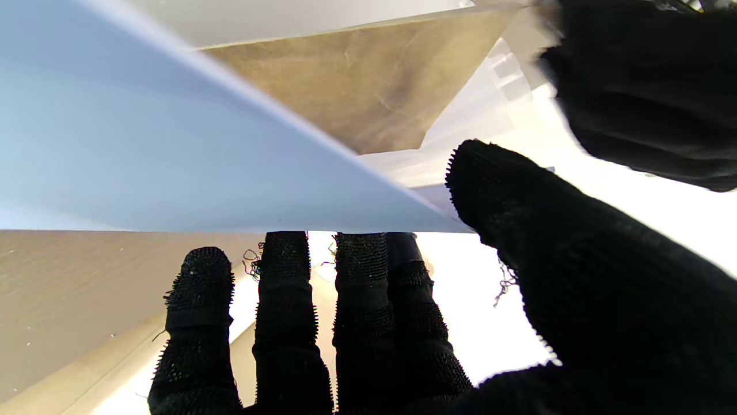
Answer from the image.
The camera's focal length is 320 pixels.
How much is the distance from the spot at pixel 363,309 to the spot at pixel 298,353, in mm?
29 millimetres
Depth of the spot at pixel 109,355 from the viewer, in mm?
370 millimetres
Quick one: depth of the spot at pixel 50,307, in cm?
25.0 centimetres
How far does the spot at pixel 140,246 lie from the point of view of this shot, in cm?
26.4 centimetres
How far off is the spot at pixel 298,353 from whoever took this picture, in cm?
11.5 centimetres
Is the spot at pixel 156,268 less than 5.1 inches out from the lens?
no
